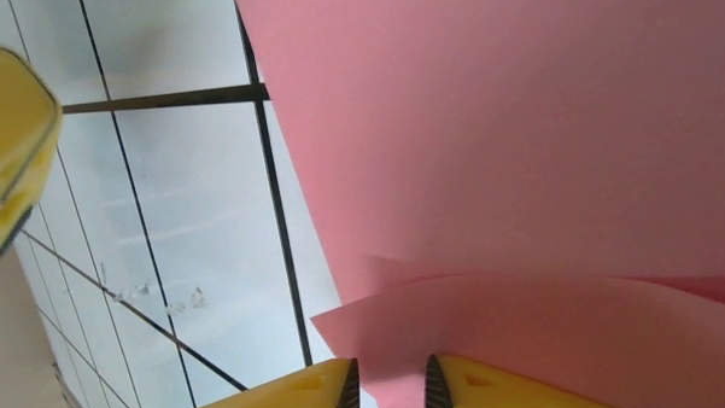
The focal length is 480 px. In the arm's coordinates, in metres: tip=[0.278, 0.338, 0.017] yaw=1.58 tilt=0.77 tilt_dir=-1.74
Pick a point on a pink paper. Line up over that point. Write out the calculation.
Pink paper: pixel (682, 360)
Where the gripper would land: (403, 375)
Error right in the picture ≈ 0.044 m
Error up in the picture ≈ 0.025 m
Picture right, in the arm's axes = (cos(yaw), sin(yaw)) = (cos(1.58), sin(1.58)) = (-0.009, 1.000)
Picture up, in the arm's axes = (-sin(yaw), cos(yaw)) = (-1.000, -0.009)
Move = error right × picture right + error up × picture up = 0.044 × (-0.009, 1.000) + 0.025 × (-1.000, -0.009) = (-0.025, 0.044) m
New position = tip + move = (0.278, 0.338) + (-0.025, 0.044) = (0.253, 0.382) m
Distance to move = √((-0.025)² + 0.044²) = 0.051 m
Lined up already (within 0.02 m)? 0.051 ≥ 0.02, so no
